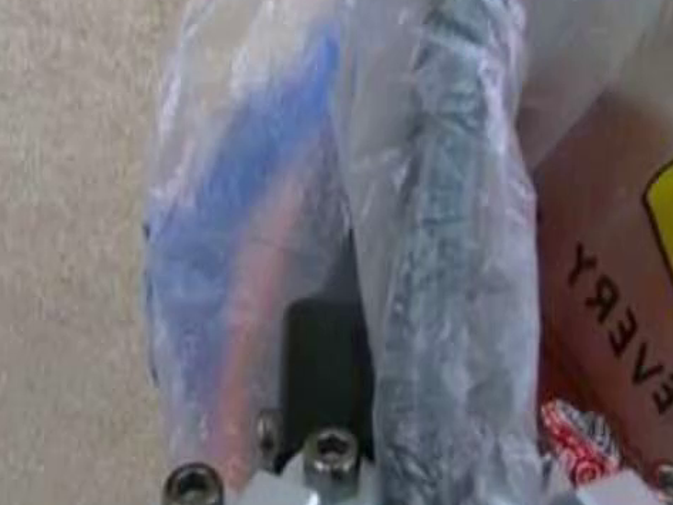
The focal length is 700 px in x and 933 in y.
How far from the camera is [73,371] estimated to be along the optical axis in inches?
16.83

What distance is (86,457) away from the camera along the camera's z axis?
415 millimetres

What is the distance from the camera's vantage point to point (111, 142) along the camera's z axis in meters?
0.483

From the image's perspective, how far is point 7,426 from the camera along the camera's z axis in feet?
1.327

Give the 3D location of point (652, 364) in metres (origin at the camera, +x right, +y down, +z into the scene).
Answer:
(0.104, 0.028, 0.232)

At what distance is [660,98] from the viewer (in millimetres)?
205

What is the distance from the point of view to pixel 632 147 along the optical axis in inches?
8.48

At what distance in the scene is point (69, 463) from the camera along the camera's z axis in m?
0.411

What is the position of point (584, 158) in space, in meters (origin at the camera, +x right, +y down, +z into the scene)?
(0.078, -0.022, 0.223)

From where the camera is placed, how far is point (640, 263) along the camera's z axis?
22.7 cm

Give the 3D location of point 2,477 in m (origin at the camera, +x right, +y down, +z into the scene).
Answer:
(-0.194, 0.097, 0.395)

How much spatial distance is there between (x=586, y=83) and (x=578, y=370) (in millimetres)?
83

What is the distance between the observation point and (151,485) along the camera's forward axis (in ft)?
1.397
